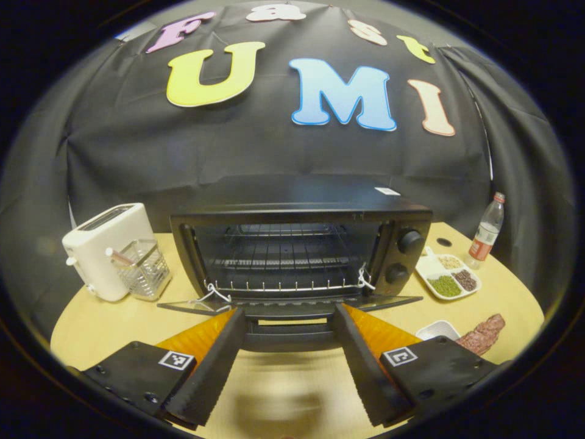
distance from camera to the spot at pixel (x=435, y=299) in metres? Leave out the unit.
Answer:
0.276
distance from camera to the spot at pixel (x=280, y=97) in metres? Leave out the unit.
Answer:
0.467
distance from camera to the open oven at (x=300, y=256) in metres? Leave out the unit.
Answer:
0.372
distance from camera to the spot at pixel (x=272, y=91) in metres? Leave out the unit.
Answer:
0.456
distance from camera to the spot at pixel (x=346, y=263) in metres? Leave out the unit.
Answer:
0.359
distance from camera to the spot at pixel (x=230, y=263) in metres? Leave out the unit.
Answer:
0.356
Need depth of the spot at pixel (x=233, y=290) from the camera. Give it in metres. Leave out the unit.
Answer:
0.293
